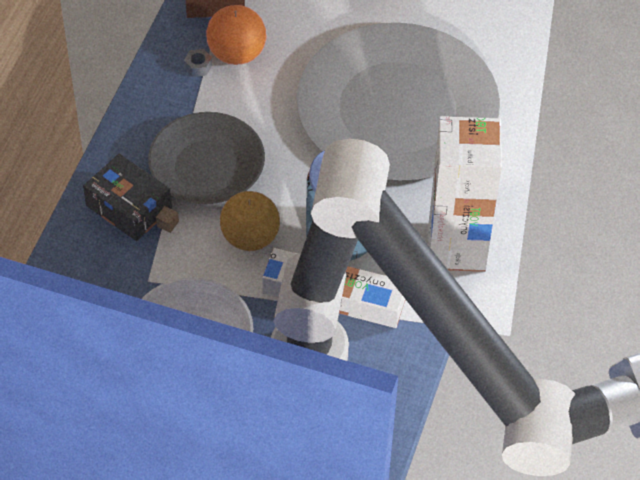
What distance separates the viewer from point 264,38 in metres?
2.436

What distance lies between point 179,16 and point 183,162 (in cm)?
25.3

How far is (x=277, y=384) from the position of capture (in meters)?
1.757

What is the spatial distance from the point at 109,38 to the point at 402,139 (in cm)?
118.7

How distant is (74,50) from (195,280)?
130.6 centimetres

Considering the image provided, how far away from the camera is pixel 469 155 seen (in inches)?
83.28

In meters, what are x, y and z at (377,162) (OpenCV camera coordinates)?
(0.059, -0.080, 1.911)

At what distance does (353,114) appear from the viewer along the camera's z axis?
241.5 centimetres

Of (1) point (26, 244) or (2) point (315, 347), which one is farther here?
(1) point (26, 244)

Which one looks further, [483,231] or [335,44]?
[335,44]

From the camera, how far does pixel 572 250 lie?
125.26 inches

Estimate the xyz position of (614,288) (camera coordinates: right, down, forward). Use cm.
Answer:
(49.7, 8.2, 313.8)

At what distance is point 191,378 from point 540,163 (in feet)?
5.231

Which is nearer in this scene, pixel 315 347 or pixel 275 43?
pixel 315 347

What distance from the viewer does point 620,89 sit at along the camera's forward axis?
338.8 centimetres

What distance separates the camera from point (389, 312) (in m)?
2.208

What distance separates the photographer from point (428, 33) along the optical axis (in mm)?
2478

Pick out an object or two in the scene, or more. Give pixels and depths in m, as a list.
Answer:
- box [127, 196]: 2.284 m
- plate [207, 157]: 2.371 m
